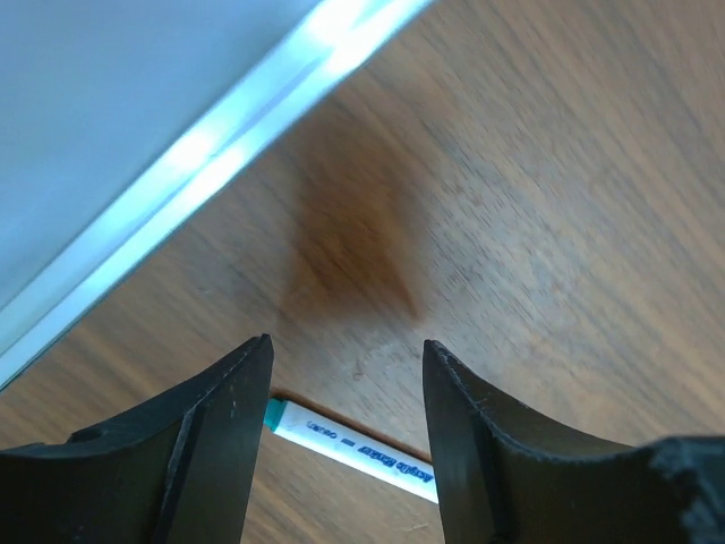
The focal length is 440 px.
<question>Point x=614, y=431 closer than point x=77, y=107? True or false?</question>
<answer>False.</answer>
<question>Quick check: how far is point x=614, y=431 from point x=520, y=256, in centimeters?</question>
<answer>8.6 cm.</answer>
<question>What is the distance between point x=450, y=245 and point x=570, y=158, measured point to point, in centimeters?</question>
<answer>4.8 cm.</answer>
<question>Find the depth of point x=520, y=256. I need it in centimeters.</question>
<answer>15.5 cm.</answer>
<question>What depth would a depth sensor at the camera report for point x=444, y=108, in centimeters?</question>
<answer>14.1 cm.</answer>
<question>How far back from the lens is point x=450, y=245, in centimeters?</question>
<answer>15.4 cm.</answer>
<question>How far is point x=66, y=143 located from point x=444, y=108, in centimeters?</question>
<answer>12.5 cm.</answer>
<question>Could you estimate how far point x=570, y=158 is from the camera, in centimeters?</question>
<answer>14.5 cm.</answer>
